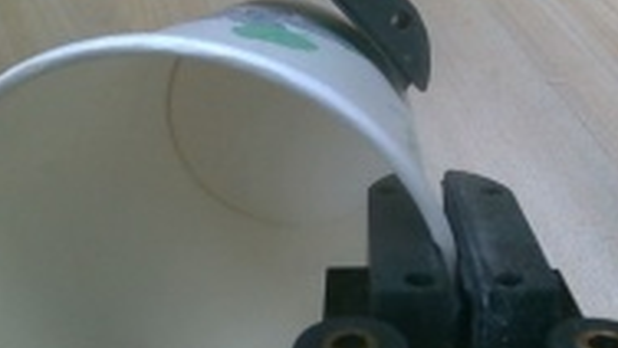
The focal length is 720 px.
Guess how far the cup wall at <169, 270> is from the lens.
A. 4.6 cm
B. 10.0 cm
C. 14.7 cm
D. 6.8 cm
C
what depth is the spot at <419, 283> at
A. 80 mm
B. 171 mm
A
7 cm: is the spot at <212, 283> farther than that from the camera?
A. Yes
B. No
A
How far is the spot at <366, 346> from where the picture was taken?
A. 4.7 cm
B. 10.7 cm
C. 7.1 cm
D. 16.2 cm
C
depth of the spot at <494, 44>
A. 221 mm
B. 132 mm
A
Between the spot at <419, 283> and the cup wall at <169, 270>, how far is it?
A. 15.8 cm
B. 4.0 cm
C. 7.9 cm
C
